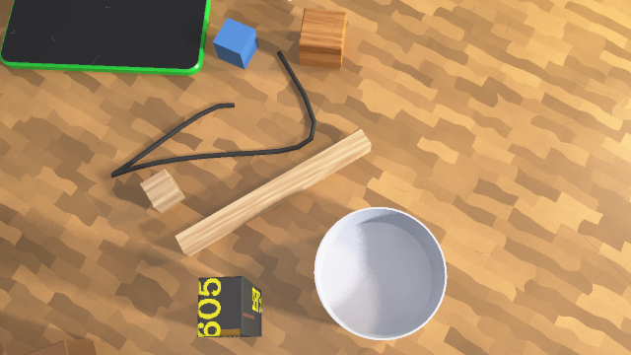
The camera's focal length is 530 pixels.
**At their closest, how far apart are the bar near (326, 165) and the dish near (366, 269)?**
Around 3.9 centimetres

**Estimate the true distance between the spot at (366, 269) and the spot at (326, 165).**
Around 7.7 centimetres

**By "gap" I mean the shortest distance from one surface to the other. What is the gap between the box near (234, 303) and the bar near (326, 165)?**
Around 3.5 centimetres

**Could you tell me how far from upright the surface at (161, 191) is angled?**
Around 90°

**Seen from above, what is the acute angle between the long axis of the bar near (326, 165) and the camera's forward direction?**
Around 63°

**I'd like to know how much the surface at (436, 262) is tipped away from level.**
Around 84°

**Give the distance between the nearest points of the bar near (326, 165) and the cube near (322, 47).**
Around 5.7 centimetres

